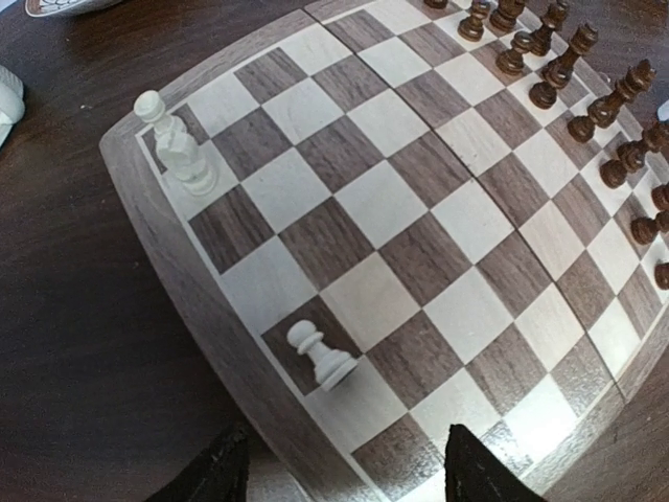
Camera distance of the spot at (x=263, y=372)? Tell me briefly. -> Maybe 13.6 cm.
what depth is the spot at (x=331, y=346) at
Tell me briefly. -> Roughly 13.8 cm.
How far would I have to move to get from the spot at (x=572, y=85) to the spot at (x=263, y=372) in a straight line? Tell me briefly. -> About 23.7 cm, straight-line.
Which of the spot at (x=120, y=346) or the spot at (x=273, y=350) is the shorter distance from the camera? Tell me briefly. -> Going with the spot at (x=273, y=350).
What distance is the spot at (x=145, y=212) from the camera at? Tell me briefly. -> Close to 14.9 cm.
